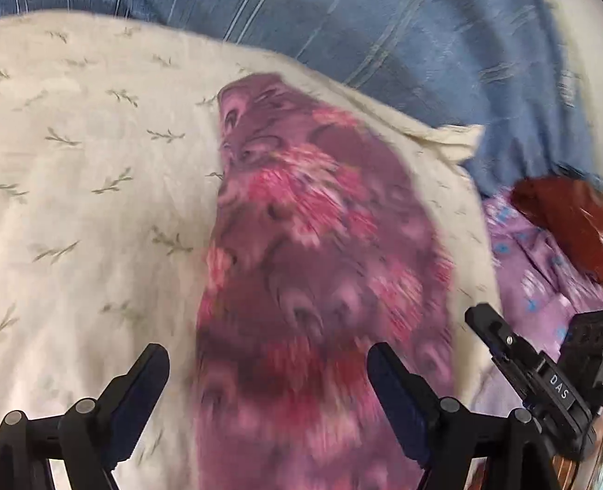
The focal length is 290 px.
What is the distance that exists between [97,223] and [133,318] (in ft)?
0.177

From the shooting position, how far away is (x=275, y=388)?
0.110m

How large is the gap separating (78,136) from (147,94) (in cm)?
6.5

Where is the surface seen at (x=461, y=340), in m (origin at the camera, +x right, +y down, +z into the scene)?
(0.185, 0.103, 0.276)

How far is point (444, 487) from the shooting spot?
0.039m

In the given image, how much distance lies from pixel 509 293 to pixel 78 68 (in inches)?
24.25

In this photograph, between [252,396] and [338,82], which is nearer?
[252,396]

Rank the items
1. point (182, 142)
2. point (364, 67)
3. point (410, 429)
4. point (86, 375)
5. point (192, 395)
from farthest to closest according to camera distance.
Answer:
point (364, 67), point (182, 142), point (192, 395), point (86, 375), point (410, 429)

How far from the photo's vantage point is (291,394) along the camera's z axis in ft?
0.364

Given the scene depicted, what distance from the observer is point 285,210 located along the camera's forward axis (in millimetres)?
130

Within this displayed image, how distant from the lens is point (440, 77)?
35.8 centimetres

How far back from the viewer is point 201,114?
7.36 inches

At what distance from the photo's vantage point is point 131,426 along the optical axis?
0.061 metres

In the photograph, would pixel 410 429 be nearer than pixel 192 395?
Yes

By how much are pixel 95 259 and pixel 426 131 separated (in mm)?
443

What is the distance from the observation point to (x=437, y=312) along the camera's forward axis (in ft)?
0.637

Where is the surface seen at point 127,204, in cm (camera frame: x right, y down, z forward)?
(-9.3, -2.4, 13.4)

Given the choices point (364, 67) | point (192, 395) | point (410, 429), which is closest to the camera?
point (410, 429)

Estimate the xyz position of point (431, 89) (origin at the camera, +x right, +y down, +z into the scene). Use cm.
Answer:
(21.1, -24.9, 37.4)

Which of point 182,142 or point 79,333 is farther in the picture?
point 182,142

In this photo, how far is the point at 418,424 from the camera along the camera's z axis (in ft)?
0.212

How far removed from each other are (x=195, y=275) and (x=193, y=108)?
128mm

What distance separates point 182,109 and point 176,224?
97 millimetres
